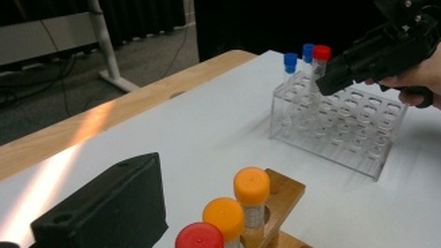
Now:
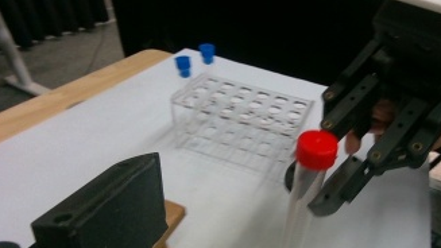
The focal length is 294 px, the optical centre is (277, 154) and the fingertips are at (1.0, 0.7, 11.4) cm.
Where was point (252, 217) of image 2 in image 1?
[343, 208]
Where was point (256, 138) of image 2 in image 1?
[349, 134]
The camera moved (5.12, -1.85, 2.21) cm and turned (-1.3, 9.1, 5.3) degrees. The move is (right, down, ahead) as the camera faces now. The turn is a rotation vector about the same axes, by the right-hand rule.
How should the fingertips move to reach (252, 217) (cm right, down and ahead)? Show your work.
Same point in image 1: (343, 208)
Lens distortion: small
Without the rotation = (343, 208) rotated by (1.3, -9.1, -5.3) degrees = (299, 196)
Parallax in x = 299 − 252 = 47 px
Pixels from centre = 299 − 277 = 22 px
Depth = (focal length × move right − pixels from centre × move ahead) ÷ parallax = (294 × 5.12 − 22 × 2.21) ÷ 47 = (1505.28 − 48.62) ÷ 47 = 1456.66 ÷ 47 = 31.0 cm
Right of the camera = (x − centre x) × depth ÷ focal length = (252 − 277) × 31.0 ÷ 294 = -2.6 cm
Down from the camera = (y − centre y) × depth ÷ focal length = (217 − 154) × 31.0 ÷ 294 = 6.6 cm
From the fingertips = (right, down, depth) − fingertips = (-2.6, 6.6, 31.0) − (1.0, 0.7, 11.4) = (-3.6, 5.9, 19.6) cm
Between the fingers? no
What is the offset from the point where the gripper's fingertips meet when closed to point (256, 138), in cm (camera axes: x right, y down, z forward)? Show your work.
Same point in image 1: (349, 134)
Lens distortion: small
Without the rotation = (349, 134) rotated by (1.3, -9.1, -5.3) degrees = (299, 124)
Parallax in x = 299 − 256 = 43 px
Pixels from centre = 299 − 277 = 22 px
Depth = (focal length × move right − pixels from centre × move ahead) ÷ parallax = (294 × 5.12 − 22 × 2.21) ÷ 43 = (1505.28 − 48.62) ÷ 43 = 1456.66 ÷ 43 = 33.9 cm
Right of the camera = (x − centre x) × depth ÷ focal length = (256 − 277) × 33.9 ÷ 294 = -2.4 cm
Down from the camera = (y − centre y) × depth ÷ focal length = (138 − 154) × 33.9 ÷ 294 = -1.8 cm
From the fingertips = (right, down, depth) − fingertips = (-2.4, -1.8, 33.9) − (1.0, 0.7, 11.4) = (-3.4, -2.5, 22.5) cm
Between the fingers? no
